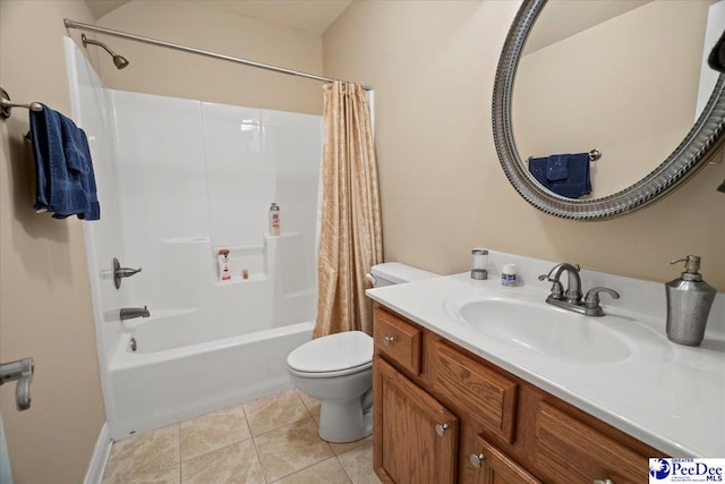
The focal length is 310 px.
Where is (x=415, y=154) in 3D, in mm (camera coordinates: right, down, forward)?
(282, -467, 1651)

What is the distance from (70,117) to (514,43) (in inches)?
73.2

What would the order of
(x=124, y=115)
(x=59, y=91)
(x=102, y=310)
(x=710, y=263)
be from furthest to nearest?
1. (x=124, y=115)
2. (x=102, y=310)
3. (x=59, y=91)
4. (x=710, y=263)

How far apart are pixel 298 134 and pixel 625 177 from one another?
2.12 meters

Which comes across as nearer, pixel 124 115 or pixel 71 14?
pixel 71 14

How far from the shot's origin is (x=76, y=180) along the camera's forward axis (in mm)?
1091

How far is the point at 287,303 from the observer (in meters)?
2.43

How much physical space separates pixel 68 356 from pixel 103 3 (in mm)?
1983

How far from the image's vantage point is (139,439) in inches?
61.6

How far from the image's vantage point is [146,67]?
209 cm

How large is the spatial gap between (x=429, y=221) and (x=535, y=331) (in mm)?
759

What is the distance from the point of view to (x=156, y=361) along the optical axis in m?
1.59

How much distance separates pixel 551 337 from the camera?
95cm

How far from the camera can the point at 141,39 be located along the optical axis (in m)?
1.42

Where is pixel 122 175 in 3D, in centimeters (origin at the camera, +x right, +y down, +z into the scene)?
(-156, -43, 201)

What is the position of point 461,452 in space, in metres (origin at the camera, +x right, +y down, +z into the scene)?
(0.27, 0.58, 0.84)

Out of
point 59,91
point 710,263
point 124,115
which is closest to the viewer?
point 710,263

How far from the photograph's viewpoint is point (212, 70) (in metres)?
2.27

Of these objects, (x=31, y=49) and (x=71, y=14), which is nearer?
(x=31, y=49)

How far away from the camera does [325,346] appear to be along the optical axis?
5.35ft

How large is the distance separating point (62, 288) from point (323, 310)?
1.16 metres

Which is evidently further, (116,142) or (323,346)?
(116,142)

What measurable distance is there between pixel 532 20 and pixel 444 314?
106 centimetres
